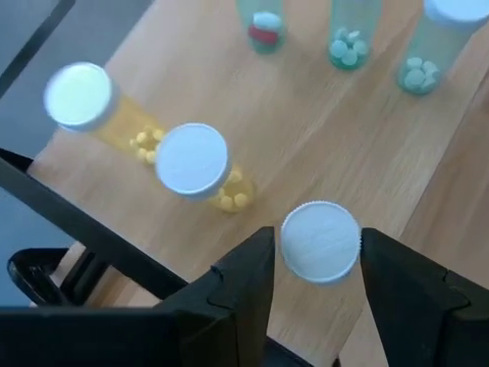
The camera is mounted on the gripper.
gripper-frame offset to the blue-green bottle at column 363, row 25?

Right 0.024 meters, up 0.075 meters, forward 0.086 meters

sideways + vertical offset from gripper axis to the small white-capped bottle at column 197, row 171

Left 0.043 meters, up 0.021 meters

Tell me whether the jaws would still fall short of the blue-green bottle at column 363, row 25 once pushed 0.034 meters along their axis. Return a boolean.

True

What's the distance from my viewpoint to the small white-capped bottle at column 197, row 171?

0.114 meters

